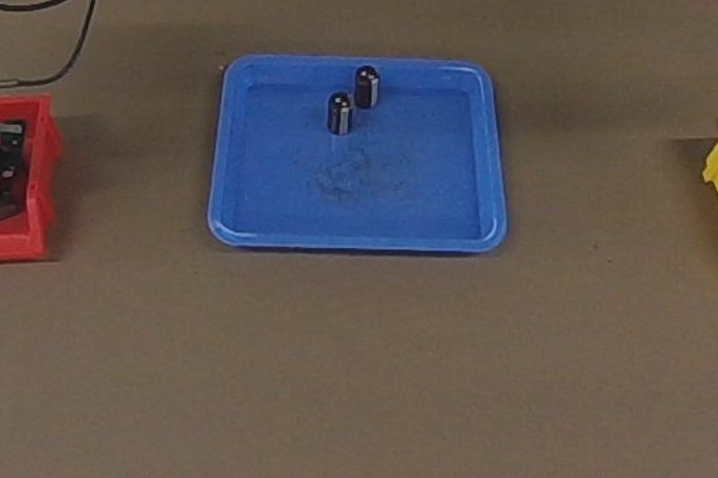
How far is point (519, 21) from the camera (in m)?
1.168
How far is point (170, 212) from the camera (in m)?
0.990
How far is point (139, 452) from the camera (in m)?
0.838
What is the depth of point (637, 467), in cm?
83.6
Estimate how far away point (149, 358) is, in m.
0.892
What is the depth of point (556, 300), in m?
0.937
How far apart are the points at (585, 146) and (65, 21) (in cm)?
69.2
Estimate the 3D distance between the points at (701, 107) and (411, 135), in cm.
37.1
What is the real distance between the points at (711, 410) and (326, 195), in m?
0.459
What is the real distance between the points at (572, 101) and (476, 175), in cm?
17.7
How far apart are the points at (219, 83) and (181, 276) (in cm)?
26.2
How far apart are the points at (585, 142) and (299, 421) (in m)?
0.478
